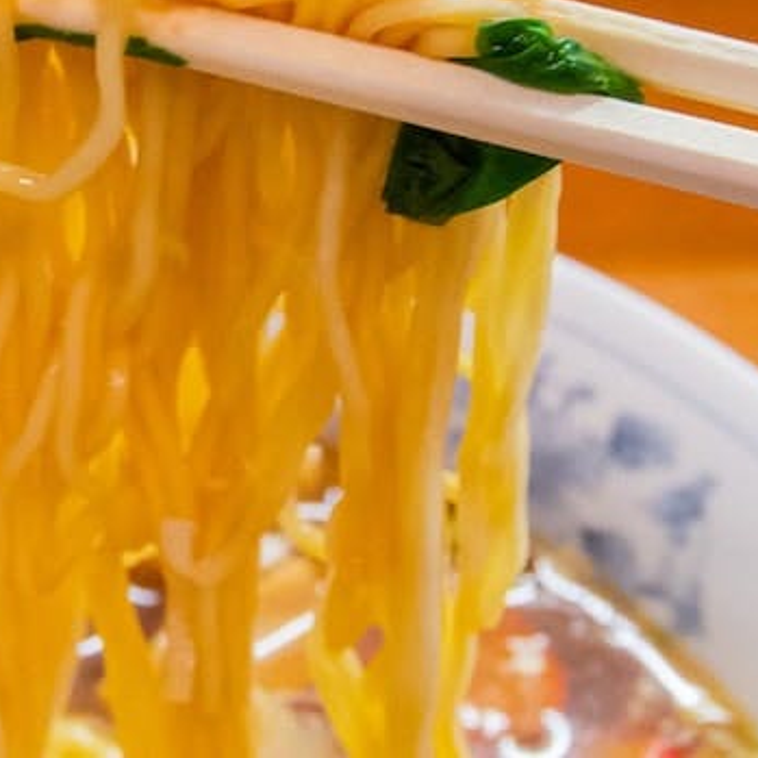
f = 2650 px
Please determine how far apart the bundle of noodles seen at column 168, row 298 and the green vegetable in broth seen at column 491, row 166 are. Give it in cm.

Around 4.9cm.

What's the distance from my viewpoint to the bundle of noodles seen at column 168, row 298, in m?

About 0.363m.

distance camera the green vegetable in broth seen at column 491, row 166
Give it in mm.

About 345mm.

